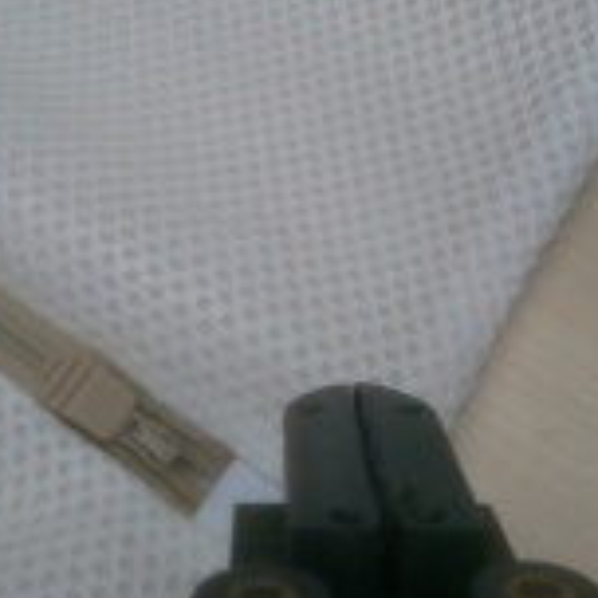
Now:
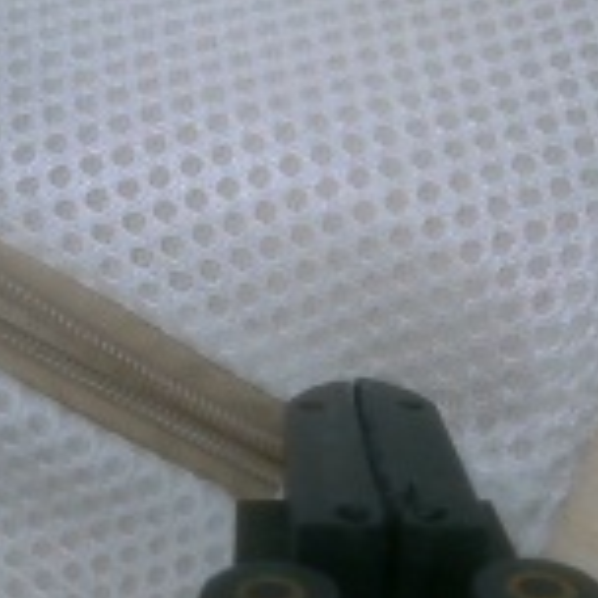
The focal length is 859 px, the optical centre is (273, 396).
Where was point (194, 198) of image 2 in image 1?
[150, 305]
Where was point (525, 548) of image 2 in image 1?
hidden
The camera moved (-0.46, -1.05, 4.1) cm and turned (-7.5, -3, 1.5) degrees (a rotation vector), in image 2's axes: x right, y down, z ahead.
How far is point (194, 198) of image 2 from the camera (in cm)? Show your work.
In image 1: (150, 305)
Lens distortion: small
Corrected for the turn = (150, 305) rotated by (7.5, 3, -1.5) degrees = (190, 193)
Disparity in y = 193 - 198 = -5 px, too small to triangulate
Estimated depth ~ 12.0 cm
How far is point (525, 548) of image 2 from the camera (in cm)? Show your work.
In image 1: hidden, so can't triangulate
Estimated depth ~ 10.7 cm
